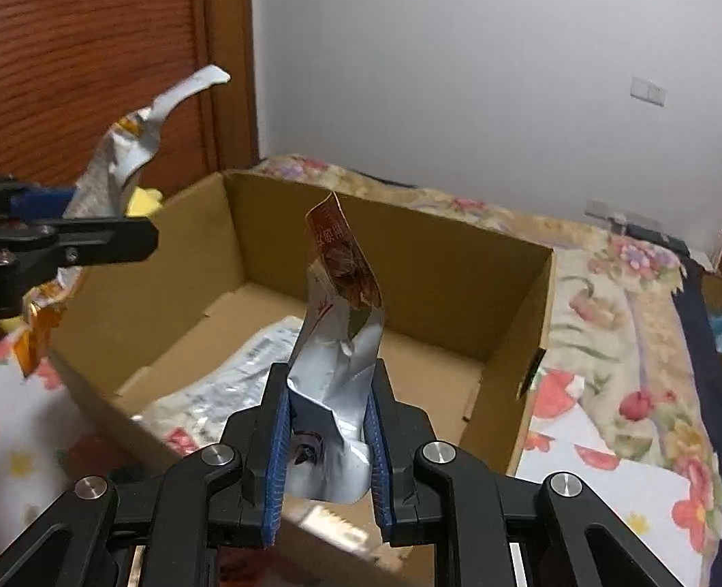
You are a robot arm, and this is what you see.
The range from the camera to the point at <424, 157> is 78 in.
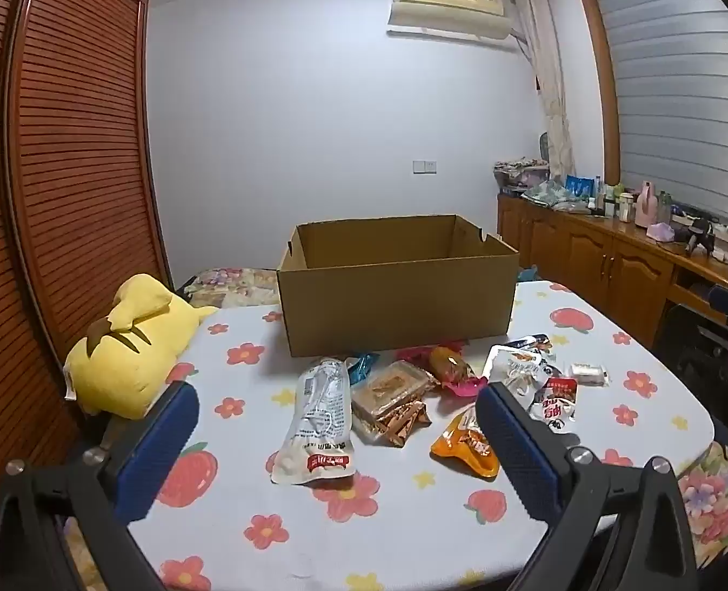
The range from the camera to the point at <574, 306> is 20 in.
